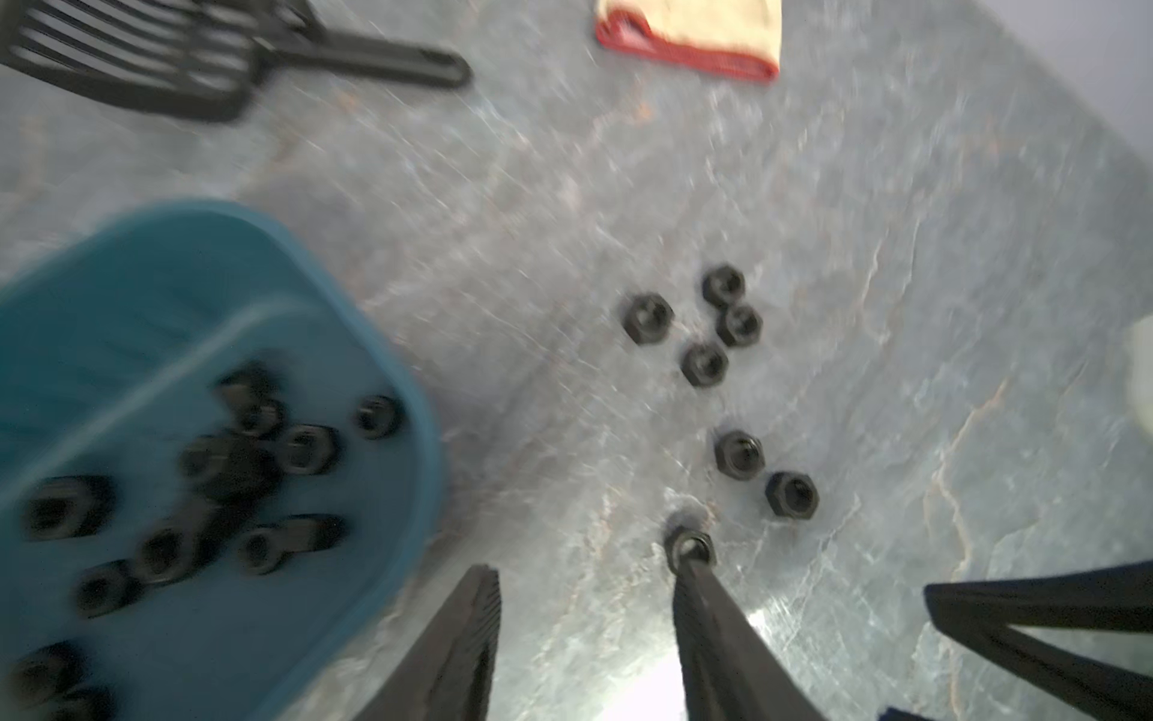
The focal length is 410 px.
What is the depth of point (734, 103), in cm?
27.6
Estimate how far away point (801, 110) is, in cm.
28.0
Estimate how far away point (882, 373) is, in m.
0.234
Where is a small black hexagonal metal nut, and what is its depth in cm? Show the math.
Pixel: (722, 286)
Edges: (703, 295), (743, 277)
Apparent size = √((743 - 703)² + (295 - 277)²) = 44 px
Actual size ≈ 2.5 cm
Distance from the camera = focal length · actual size / apparent size = 410 · 2.5 / 44 = 23.3 cm
